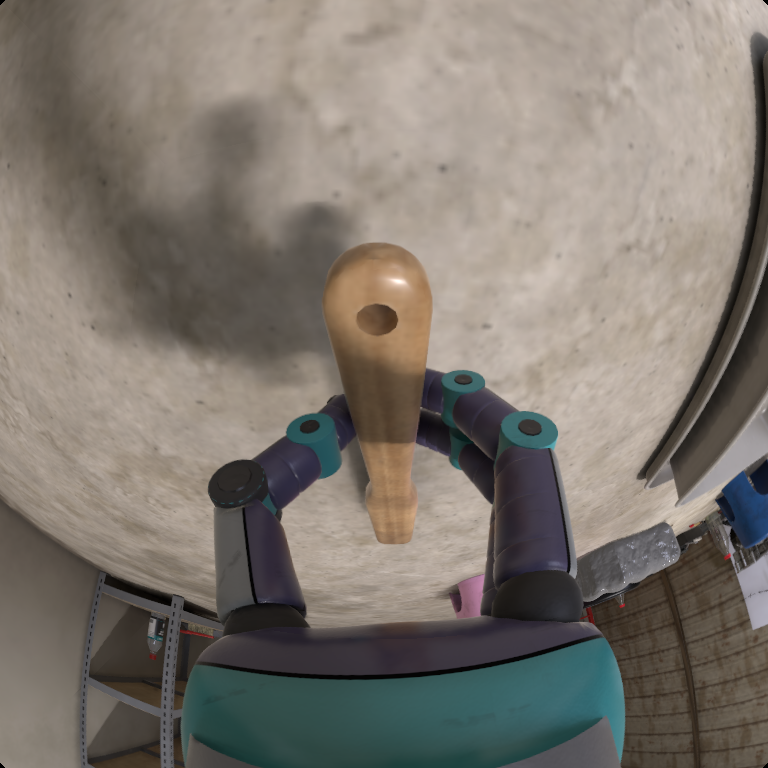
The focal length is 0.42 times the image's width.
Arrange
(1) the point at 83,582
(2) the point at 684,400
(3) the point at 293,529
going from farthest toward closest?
(1) the point at 83,582 → (3) the point at 293,529 → (2) the point at 684,400

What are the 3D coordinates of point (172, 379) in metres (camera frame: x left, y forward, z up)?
(0.127, 0.167, 0.003)

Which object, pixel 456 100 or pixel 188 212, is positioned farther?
pixel 188 212

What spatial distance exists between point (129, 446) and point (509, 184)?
31.7cm

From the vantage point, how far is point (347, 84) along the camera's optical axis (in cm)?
7.8

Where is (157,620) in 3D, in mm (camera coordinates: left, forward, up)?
(1049, 957, -1095)

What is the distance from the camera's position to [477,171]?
0.10 metres

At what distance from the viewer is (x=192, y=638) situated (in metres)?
1.57

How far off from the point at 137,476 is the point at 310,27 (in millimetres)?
360

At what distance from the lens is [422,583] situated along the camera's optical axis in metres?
0.55

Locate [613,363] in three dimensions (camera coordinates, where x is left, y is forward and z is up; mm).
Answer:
(-149, 175, 13)

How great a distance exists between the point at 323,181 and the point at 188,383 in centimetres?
13.7

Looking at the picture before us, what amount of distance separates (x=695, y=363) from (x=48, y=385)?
52.5 cm

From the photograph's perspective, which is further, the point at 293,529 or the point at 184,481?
the point at 293,529

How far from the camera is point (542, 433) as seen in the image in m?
0.07

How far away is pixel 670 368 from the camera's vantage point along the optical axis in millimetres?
180

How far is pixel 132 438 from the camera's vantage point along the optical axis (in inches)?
8.13

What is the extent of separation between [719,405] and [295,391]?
355mm

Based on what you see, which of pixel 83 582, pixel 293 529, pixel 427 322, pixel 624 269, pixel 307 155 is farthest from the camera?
pixel 83 582

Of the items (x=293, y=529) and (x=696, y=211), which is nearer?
(x=696, y=211)

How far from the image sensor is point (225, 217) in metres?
0.11

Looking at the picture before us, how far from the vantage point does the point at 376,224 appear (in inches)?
4.64

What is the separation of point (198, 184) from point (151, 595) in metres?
2.11
